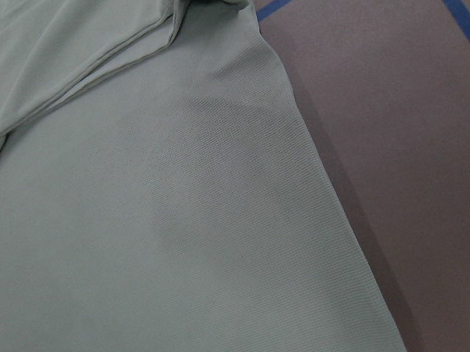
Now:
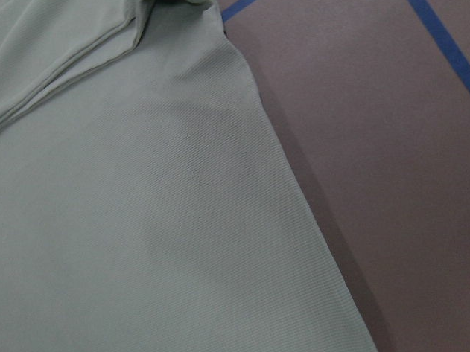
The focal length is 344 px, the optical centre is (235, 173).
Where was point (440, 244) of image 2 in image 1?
out of view
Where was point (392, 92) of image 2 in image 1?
[428, 95]
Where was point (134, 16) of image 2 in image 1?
[171, 13]
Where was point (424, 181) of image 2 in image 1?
[457, 183]
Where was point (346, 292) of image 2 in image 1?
[375, 288]
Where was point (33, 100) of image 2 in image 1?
[68, 93]
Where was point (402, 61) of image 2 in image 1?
[438, 64]
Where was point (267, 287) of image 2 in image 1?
[296, 281]
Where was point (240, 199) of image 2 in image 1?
[272, 195]
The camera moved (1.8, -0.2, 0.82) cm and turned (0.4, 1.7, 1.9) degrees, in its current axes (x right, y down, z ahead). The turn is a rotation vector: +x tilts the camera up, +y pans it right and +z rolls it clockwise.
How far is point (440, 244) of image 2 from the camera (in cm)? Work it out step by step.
Same point in image 1: out of view, so can't triangulate
Depth: about 21.9 cm
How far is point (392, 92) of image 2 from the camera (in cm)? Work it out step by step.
Same point in image 1: (428, 95)
Lens distortion: small
Without the rotation = (428, 95) rotated by (-0.4, -1.7, -1.9) degrees = (412, 93)
Disparity in x = 412 - 392 = 20 px
Pixels from centre = 412 - 235 = 177 px
Depth = (focal length * move right - pixels from centre * move ahead) / disparity = (344 * 1.8 - 177 * 0.82) / 20 = (619.2 - 145.14) / 20 = 474.06 / 20 = 23.7 cm
